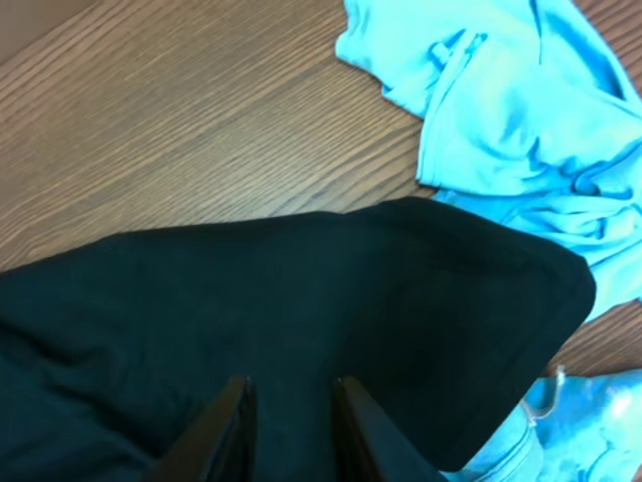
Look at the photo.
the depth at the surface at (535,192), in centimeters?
33.3 centimeters
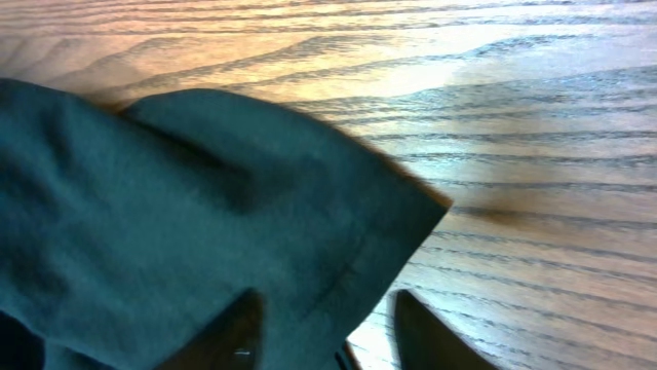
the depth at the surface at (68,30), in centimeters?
20.8 centimeters
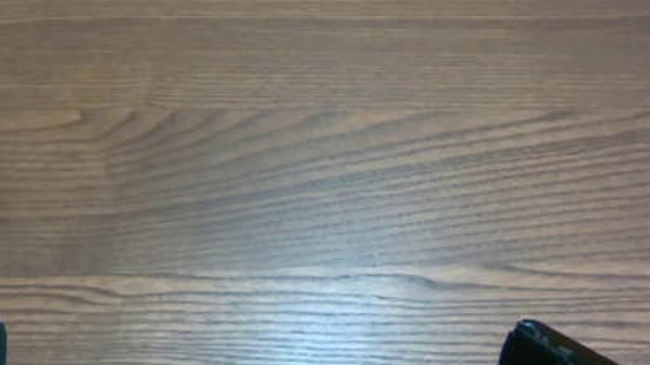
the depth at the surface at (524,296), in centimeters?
35.8 centimeters
